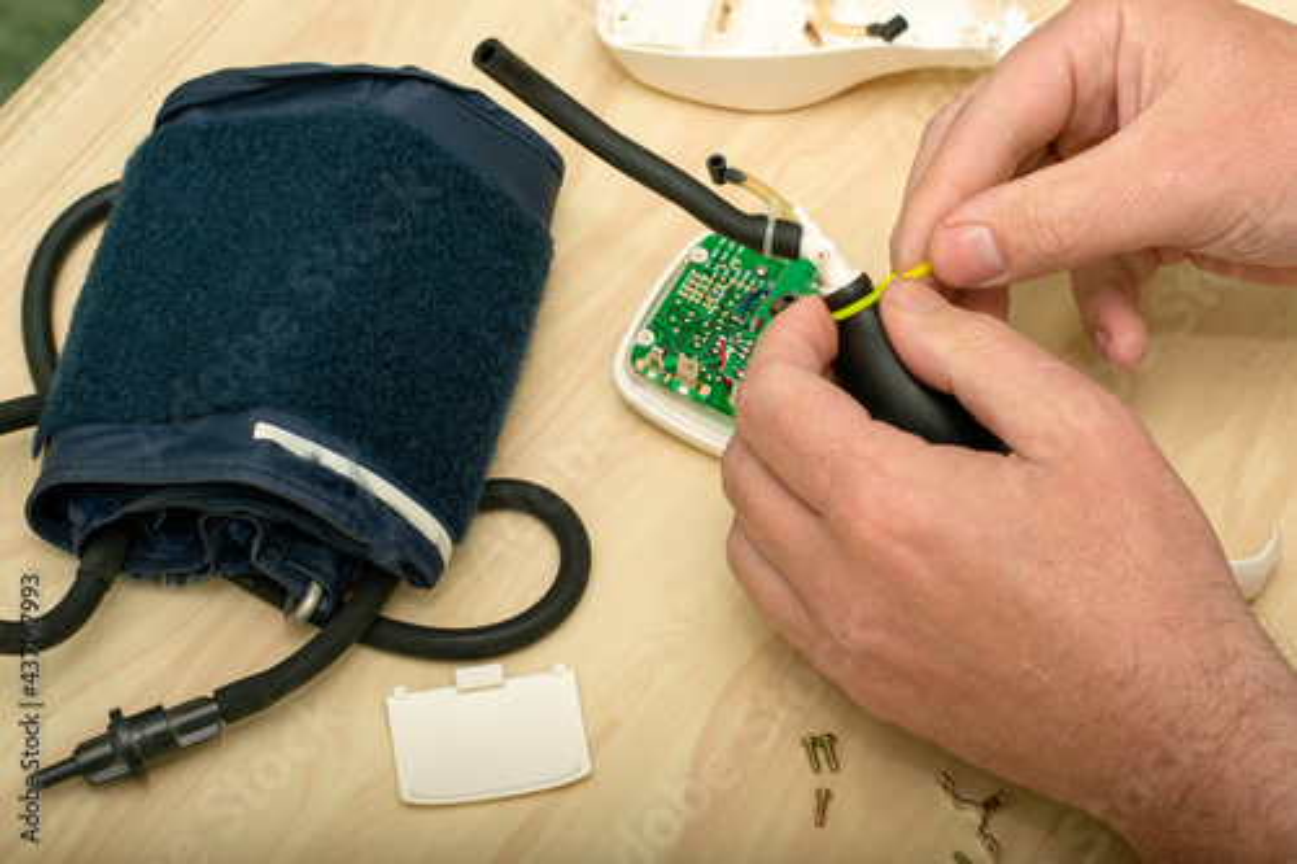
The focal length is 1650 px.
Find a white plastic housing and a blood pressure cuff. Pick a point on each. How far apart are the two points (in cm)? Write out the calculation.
White plastic housing: pixel (488, 738), depth ~ 56.2 cm
Blood pressure cuff: pixel (302, 330), depth ~ 55.0 cm
Difference across the image ~ 15.1 cm
Depth difference = 56.2 - 55.0 = 1.2 cm
Straight-line distance = sqrt(difference across the image**2 + depth difference**2) = sqrt(15.1**2 + 1.2**2) = 15.1 cm
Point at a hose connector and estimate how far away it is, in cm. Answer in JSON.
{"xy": [136, 743], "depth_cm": 54.1}
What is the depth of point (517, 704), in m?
0.567
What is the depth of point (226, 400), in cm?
53.8
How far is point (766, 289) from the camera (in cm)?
62.1
